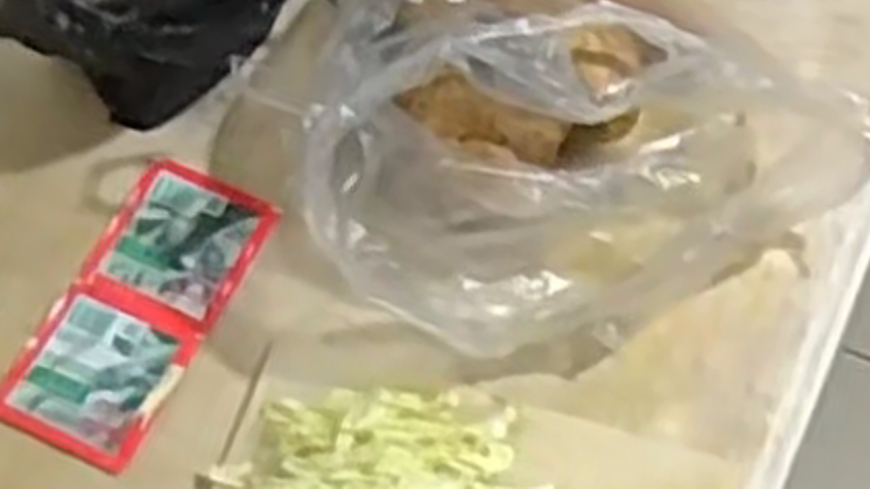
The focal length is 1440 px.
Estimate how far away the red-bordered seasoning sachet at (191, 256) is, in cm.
76.6
